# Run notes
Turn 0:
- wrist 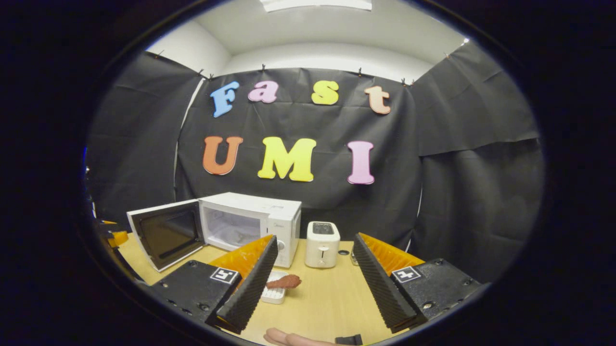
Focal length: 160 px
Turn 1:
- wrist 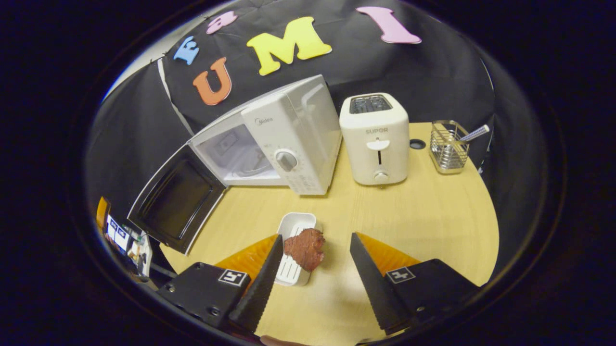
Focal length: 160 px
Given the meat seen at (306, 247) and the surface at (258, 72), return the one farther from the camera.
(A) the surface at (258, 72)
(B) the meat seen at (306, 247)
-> (A)
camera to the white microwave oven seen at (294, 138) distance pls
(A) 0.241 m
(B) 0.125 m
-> (A)
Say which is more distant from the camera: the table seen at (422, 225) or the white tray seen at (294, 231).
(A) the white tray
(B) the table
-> (A)
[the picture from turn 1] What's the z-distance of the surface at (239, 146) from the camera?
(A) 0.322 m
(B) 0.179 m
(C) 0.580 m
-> (C)
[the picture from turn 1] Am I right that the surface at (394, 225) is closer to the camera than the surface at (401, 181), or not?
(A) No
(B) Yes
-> (B)
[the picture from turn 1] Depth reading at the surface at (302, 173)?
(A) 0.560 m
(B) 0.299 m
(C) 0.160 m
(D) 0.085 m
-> (B)
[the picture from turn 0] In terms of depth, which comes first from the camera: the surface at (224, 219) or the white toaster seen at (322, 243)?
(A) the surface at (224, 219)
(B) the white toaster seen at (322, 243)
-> (B)
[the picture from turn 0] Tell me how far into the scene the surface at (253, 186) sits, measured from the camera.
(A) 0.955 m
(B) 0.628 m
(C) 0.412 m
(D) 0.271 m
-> (A)
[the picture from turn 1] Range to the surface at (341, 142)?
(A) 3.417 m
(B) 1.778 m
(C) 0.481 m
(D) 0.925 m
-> (C)
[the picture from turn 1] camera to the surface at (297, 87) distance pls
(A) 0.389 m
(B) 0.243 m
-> (B)
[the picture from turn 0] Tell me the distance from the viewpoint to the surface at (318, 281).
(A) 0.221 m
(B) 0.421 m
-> (B)
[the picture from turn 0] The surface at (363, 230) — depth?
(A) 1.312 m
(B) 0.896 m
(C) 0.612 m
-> (B)
